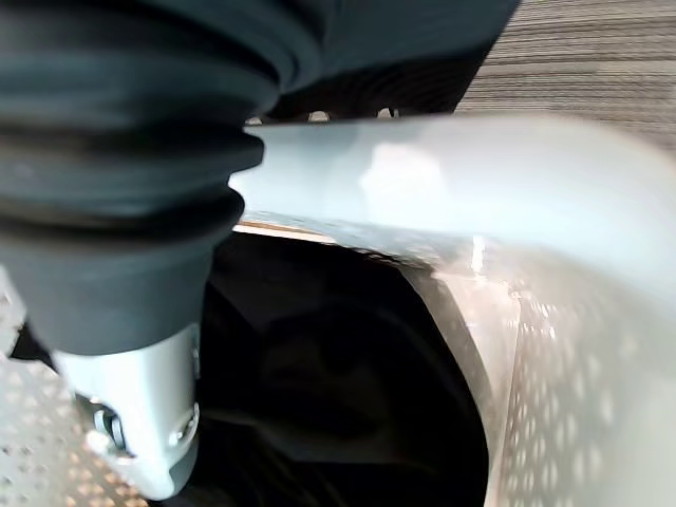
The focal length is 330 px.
further back: point column 653, row 448 or point column 571, row 323: point column 571, row 323
direct distance point column 551, row 262–point column 209, row 87: 75 millimetres
point column 209, row 87 range from camera: 48 millimetres
which farther point column 624, row 299 or point column 255, row 175: point column 255, row 175
estimated depth of point column 551, row 262: 73 millimetres
point column 554, row 385 z-depth: 110 millimetres
